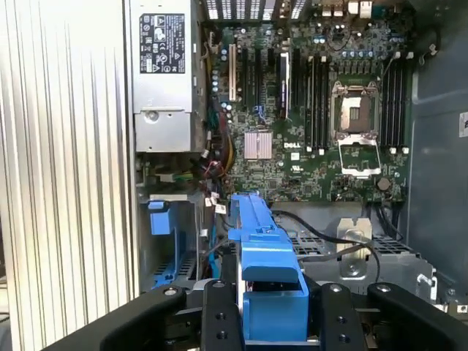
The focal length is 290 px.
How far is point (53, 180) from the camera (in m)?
0.513
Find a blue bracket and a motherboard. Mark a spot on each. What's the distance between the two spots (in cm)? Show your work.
Blue bracket: at (275, 316), depth ≈ 10.4 cm
Motherboard: at (312, 93), depth ≈ 46.1 cm
Difference across the image ≈ 21.8 cm
Depth difference = 46.1 − 10.4 = 35.7 cm
Total distance = √(difference across the image² + depth difference²) = √(21.8² + 35.7²) = 41.8 cm
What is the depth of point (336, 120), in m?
0.468
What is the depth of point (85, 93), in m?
0.495
